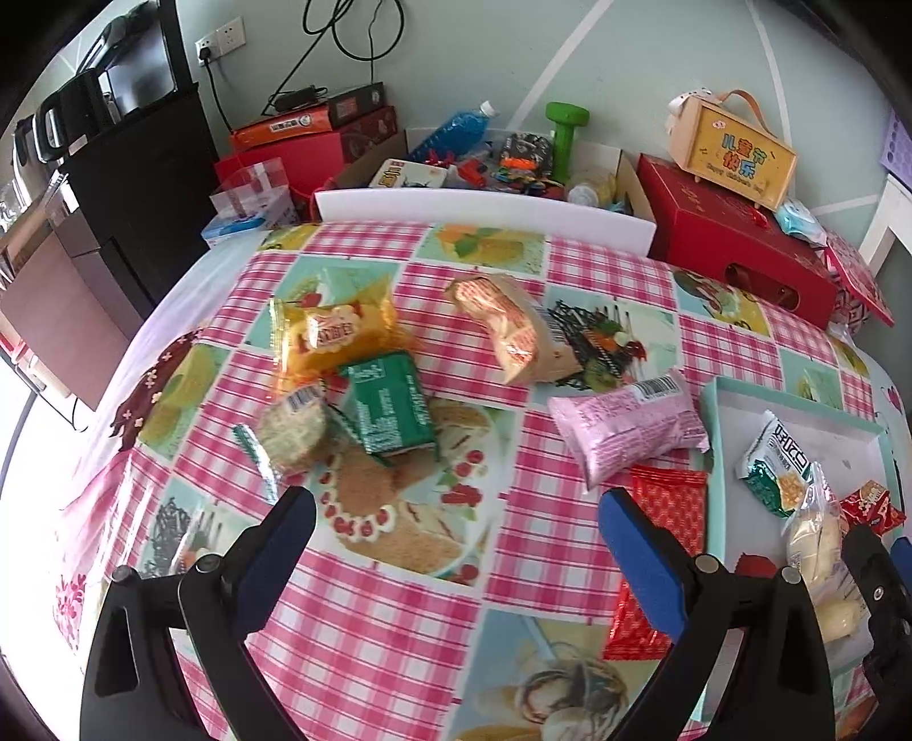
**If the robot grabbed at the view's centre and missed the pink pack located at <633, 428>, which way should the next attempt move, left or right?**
right

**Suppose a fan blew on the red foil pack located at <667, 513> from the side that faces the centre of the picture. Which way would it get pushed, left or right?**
right

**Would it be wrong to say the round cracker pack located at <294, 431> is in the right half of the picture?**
yes

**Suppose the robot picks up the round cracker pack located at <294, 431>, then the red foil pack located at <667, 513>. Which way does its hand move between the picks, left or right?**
right

